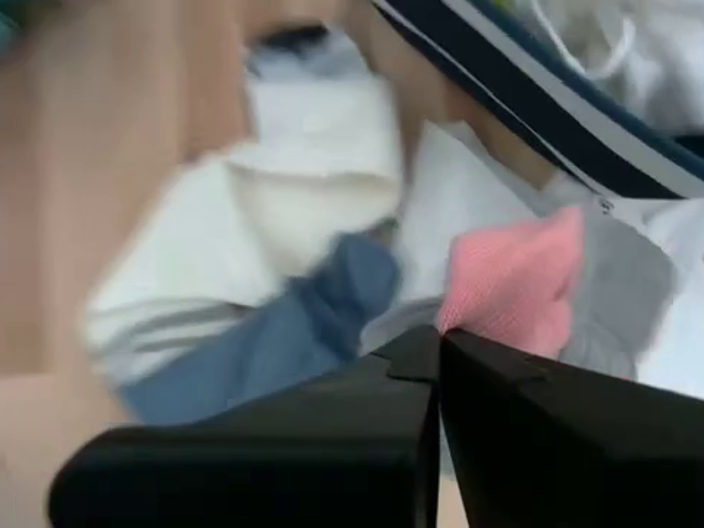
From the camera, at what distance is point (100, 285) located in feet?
1.049

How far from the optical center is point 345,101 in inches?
12.06

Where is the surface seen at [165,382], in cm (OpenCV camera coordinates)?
(-10.8, 6.9, 28.7)

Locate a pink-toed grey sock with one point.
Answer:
(566, 286)

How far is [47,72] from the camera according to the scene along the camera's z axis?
345 mm

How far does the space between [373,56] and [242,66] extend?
9.1 centimetres

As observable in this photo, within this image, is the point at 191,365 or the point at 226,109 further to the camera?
the point at 226,109

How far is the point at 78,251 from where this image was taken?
0.324m

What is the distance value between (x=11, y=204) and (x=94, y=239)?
0.061 meters

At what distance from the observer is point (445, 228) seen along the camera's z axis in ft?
1.014

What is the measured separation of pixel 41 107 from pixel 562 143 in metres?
0.341

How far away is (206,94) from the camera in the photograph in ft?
1.106

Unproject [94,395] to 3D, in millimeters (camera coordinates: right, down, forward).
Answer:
(-160, 82, 309)

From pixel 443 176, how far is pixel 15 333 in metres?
0.291

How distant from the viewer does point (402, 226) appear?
12.33 inches

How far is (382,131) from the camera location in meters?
0.300
